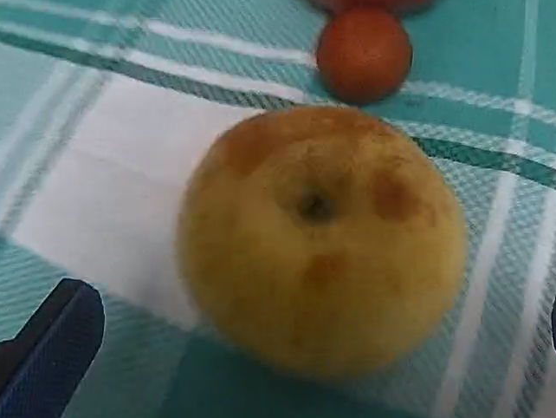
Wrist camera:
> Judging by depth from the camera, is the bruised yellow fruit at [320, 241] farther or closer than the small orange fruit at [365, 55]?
Closer.
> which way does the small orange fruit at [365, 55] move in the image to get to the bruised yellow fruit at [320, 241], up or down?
Down.
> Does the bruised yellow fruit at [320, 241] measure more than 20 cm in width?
No.
